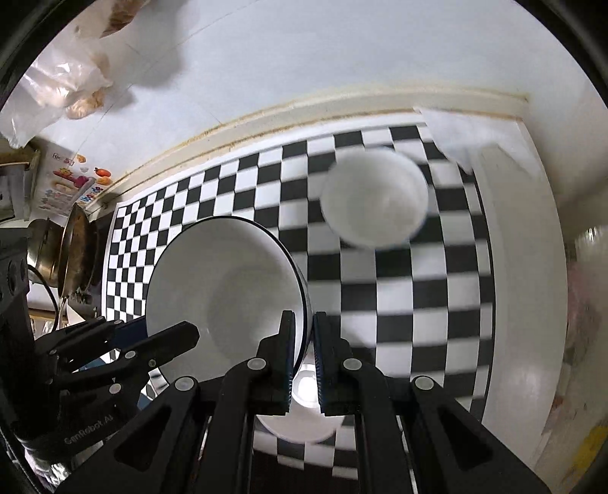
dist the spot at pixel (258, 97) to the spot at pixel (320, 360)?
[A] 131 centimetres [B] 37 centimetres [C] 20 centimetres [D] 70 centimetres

B

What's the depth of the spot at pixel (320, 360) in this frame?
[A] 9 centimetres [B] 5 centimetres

A

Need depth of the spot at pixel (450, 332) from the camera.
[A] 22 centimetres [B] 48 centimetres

A

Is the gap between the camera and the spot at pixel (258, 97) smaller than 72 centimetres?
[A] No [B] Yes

B

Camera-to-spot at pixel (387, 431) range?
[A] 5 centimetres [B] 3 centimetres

A

